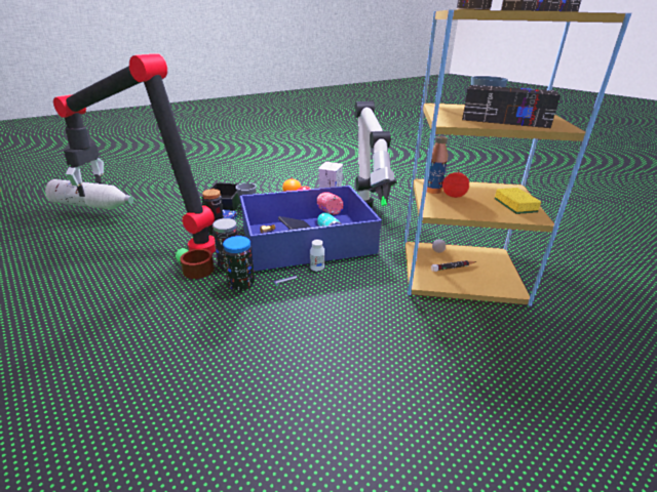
The box @ (510, 106) or the jar @ (330, 203), farther from camera?
The jar.

Which is nearer in depth, the point at (74, 190) or the bottle @ (437, 166)?
The bottle @ (437, 166).

Can you tell how far the point at (433, 265) is from the camera?
117 cm.

Quick one: depth of the point at (203, 236)?
124 cm.

Estimate the distance that separates the box @ (510, 106) and the bottle @ (437, 166).
24 cm.

which of the point at (509, 17) and the point at (80, 180) does the camera see from farther away
The point at (80, 180).

depth of the point at (220, 199)
134 cm.

